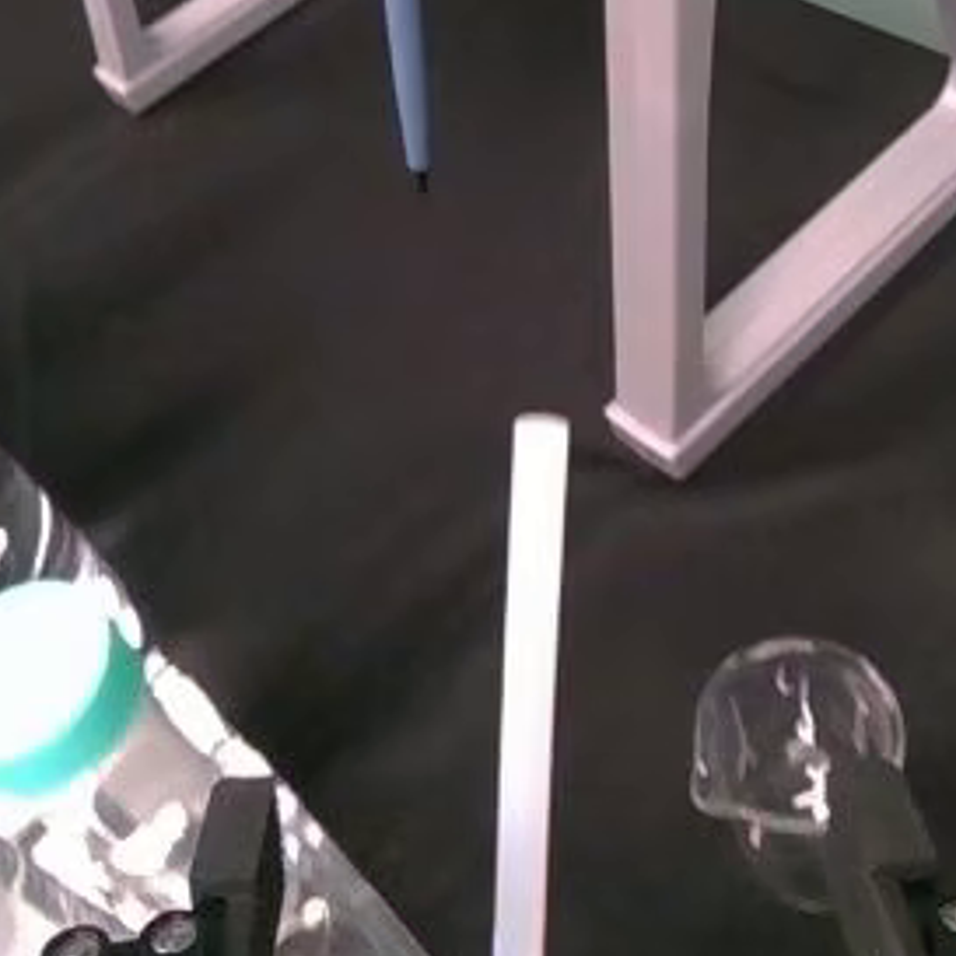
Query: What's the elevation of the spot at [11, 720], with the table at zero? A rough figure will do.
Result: 0.12 meters
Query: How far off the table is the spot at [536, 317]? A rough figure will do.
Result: 0.00 meters
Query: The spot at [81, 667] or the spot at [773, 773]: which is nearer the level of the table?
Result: the spot at [773, 773]
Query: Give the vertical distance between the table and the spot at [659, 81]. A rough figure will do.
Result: 0.11 meters
